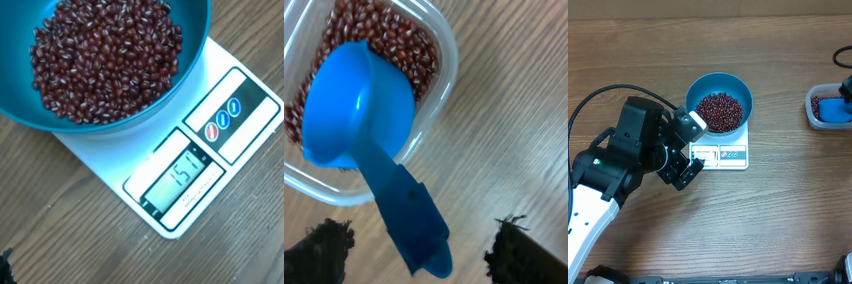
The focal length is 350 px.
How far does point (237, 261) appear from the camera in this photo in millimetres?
273

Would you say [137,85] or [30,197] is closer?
[137,85]

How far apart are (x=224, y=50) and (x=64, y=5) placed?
0.138m

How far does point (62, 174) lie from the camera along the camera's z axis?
1.019 ft

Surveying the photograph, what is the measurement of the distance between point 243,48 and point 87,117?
15.9cm

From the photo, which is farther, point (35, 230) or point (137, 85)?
point (35, 230)

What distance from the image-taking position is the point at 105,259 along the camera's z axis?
0.288m

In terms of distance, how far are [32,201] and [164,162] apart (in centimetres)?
12.0

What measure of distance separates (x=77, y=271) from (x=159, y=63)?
0.181 meters

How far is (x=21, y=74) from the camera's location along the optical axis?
0.924 feet

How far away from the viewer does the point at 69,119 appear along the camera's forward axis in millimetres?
271

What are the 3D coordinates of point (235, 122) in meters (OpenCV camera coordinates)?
(0.078, -0.016, 0.283)

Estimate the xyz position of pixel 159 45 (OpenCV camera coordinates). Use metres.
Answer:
(0.014, -0.073, 0.263)

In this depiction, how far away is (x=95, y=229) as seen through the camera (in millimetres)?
295

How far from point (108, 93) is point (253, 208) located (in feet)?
0.494

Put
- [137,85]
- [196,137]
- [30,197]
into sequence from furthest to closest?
[30,197] → [196,137] → [137,85]

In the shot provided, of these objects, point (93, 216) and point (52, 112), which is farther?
point (93, 216)

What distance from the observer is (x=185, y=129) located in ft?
0.933

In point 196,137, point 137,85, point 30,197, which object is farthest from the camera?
point 30,197

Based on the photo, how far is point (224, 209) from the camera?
0.284 metres

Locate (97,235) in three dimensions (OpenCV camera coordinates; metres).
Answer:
(-0.037, 0.079, 0.293)

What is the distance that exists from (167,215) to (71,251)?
0.087 meters

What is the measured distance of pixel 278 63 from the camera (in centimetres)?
30.8
